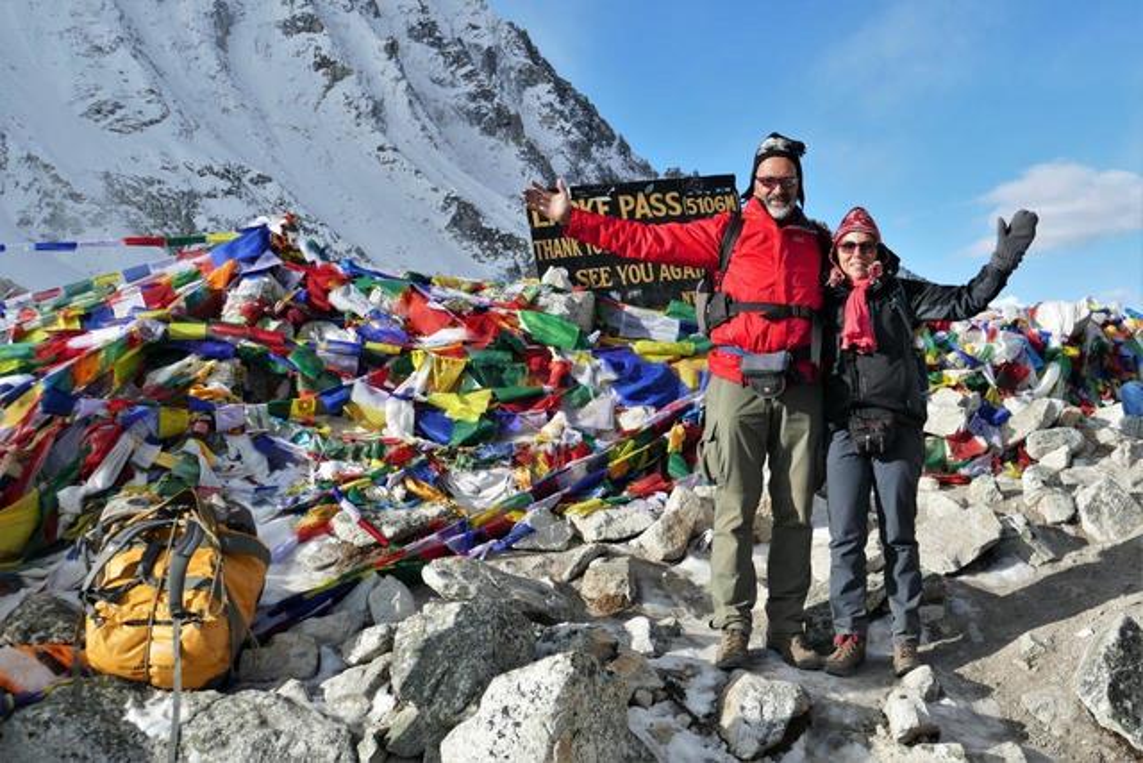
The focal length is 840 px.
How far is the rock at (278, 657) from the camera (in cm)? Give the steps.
Edge pixels: (240, 662), (319, 652)
Actual span ~ 33.7 cm
Apparent span = sqrt((319 - 240)**2 + (662 - 652)**2) = 80 px
Distance = focal length * actual span / apparent span = 840 * 33.7 / 80 = 353.9 cm
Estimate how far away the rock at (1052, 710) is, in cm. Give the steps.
Edge pixels: (1024, 693), (1069, 732)
Actual span ~ 24.2 cm
Apparent span = sqrt((1069 - 1024)**2 + (732 - 693)**2) = 60 px
Distance = focal length * actual span / apparent span = 840 * 24.2 / 60 = 338.8 cm
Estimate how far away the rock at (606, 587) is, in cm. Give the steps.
Edge pixels: (576, 587), (637, 587)
Actual span ~ 31.6 cm
Apparent span = 637 - 576 = 61 px
Distance = focal length * actual span / apparent span = 840 * 31.6 / 61 = 435.1 cm
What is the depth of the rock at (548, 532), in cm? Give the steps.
Edge pixels: (513, 544), (571, 543)
Actual span ~ 36.2 cm
Apparent span = sqrt((571 - 513)**2 + (544 - 543)**2) = 58 px
Distance = focal length * actual span / apparent span = 840 * 36.2 / 58 = 524.3 cm
